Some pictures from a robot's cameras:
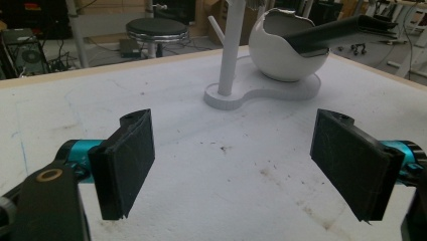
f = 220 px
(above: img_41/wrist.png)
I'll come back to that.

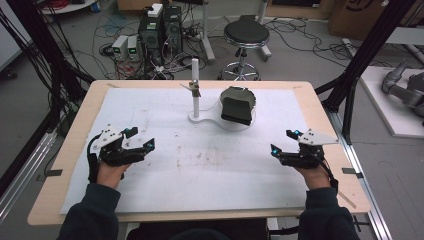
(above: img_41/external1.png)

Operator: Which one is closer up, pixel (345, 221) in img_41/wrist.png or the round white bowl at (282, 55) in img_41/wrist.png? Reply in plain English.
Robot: In the depth comparison of pixel (345, 221) in img_41/wrist.png and the round white bowl at (282, 55) in img_41/wrist.png, the closer one is pixel (345, 221) in img_41/wrist.png.
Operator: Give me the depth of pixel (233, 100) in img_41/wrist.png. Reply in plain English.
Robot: Looking through the camera, pixel (233, 100) in img_41/wrist.png is about 31.0 cm away.
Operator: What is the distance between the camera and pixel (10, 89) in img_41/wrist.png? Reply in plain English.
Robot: The depth of pixel (10, 89) in img_41/wrist.png is 29.4 cm.
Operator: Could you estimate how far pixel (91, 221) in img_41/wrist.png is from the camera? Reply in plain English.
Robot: Pixel (91, 221) in img_41/wrist.png appears at a camera distance of 16.4 cm.
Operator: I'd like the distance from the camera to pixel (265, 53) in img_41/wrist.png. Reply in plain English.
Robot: The z-distance from the camera to pixel (265, 53) in img_41/wrist.png is 35.0 cm.
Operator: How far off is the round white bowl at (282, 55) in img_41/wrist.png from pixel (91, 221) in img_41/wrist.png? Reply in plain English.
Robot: Pixel (91, 221) in img_41/wrist.png and the round white bowl at (282, 55) in img_41/wrist.png sit about 31.5 cm from each other.
